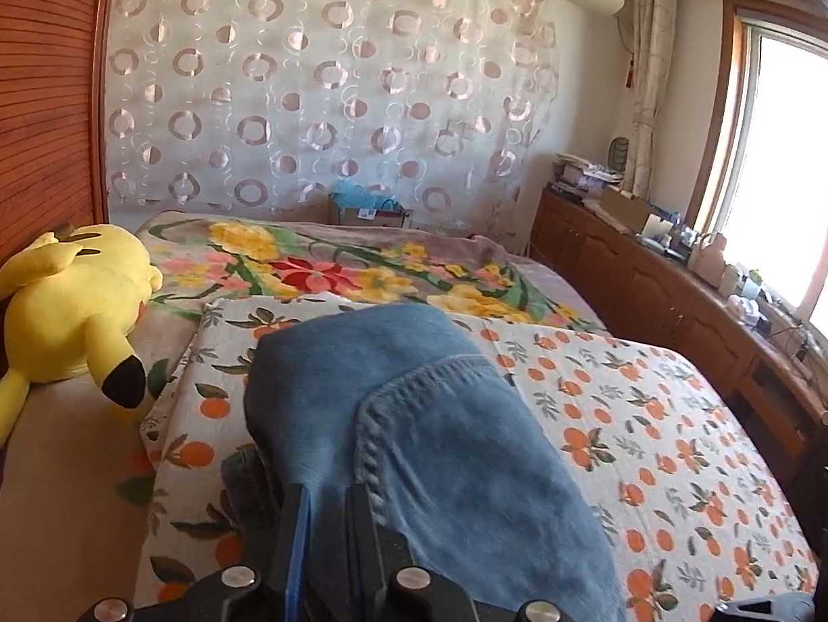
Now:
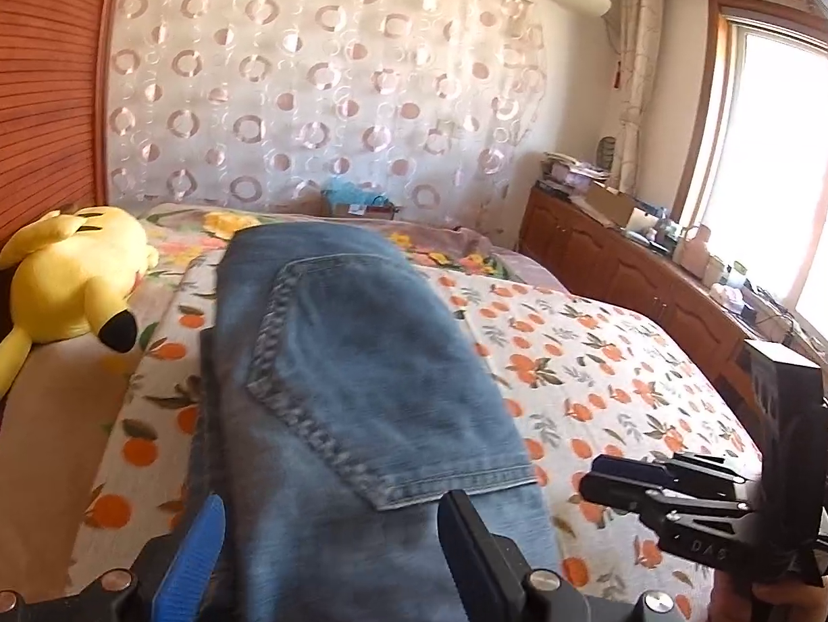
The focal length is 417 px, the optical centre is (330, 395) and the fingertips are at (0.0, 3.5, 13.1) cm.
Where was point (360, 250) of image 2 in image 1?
[435, 353]
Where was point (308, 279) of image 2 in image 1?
[395, 422]
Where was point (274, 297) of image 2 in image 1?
[360, 461]
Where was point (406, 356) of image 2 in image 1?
[520, 506]
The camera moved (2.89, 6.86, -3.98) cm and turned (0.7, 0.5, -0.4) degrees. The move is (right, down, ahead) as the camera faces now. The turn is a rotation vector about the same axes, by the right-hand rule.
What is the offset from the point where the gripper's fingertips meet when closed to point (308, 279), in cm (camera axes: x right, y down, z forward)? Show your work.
Match in image 1: (395, 422)
Lens distortion: small
Without the rotation = (395, 422) rotated by (-0.7, -0.5, 0.4) degrees = (391, 428)
Parallax in y = 428 − 279 = 149 px
Pixels from centre = 428 − 395 = 33 px
Depth = (focal length × move down − pixels from centre × move ahead) / parallax = (417 × 6.86 − 33 × (-3.98)) / 149 = (2860.62 − (-131.34)) / 149 = 2991.96 / 149 = 20.1 cm
Right of the camera ≈ -1.1 cm
Down from the camera ≈ -5.8 cm
From the fingertips = (right, down, depth) − fingertips = (-1.1, -5.8, 20.1) − (0.0, 3.5, 13.1) = (-1.1, -9.3, 7.0) cm
If I closed now, would that point be between the fingertips? no
